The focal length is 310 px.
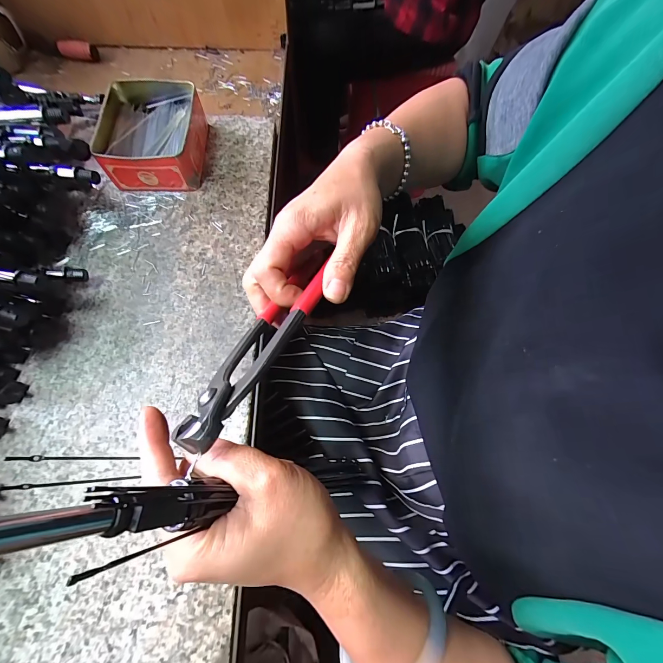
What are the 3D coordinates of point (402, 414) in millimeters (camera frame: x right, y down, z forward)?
(87, 101, 382)

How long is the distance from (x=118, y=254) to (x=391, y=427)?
38.7cm

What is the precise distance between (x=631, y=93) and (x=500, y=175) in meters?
0.113

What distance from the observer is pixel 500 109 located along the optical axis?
263 mm

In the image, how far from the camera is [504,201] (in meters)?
0.256

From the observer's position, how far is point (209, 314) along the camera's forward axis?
32.0 cm

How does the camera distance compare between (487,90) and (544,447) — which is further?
(487,90)

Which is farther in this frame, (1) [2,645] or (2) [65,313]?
(2) [65,313]

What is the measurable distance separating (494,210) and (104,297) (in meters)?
0.382

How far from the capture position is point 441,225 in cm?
107.7

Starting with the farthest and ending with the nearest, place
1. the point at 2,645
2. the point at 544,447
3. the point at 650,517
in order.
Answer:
1. the point at 2,645
2. the point at 544,447
3. the point at 650,517

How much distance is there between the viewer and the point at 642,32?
0.175 m

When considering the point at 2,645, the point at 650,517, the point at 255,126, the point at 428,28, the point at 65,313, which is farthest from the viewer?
the point at 428,28

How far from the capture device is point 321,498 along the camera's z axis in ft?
0.535

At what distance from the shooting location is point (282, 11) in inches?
18.99

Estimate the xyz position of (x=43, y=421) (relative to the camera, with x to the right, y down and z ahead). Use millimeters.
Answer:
(-257, 80, 280)

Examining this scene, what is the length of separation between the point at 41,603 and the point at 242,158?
1.507ft

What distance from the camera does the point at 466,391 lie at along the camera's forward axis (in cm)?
24.6

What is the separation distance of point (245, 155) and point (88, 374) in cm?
30.4

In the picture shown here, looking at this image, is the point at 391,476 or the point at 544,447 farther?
the point at 391,476

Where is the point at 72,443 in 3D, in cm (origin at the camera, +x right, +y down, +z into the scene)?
(-22.6, 9.8, 27.4)

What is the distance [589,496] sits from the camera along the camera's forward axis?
0.159 metres

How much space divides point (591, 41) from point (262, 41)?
465mm
